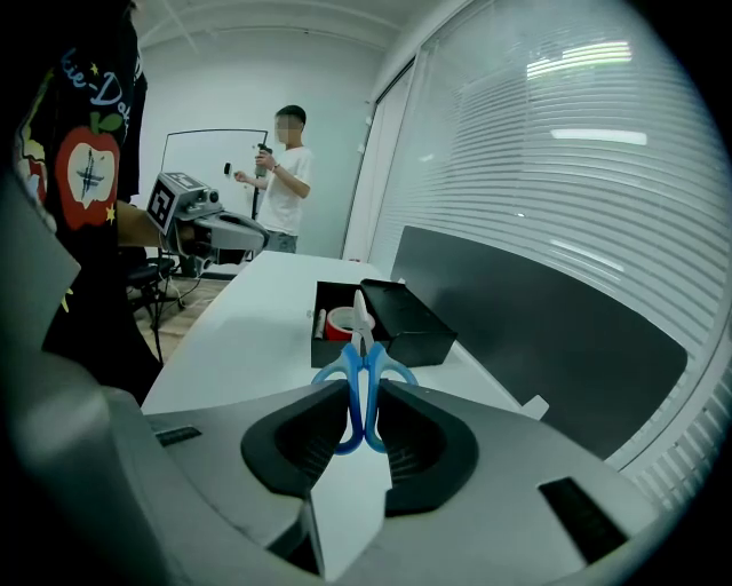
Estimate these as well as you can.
Is the gap between the camera and the open black box at (383,322) smaller than 0.5m?
Answer: Yes.
Is the gap between the camera and the person at (280,173) smaller than 2m?
Answer: Yes.
Is the gap between the camera and the point at (207,326) smaller than 0.59m?
Answer: Yes.
Is the gap between the camera and the point at (408,334) smaller than 0.13m?
Answer: No.
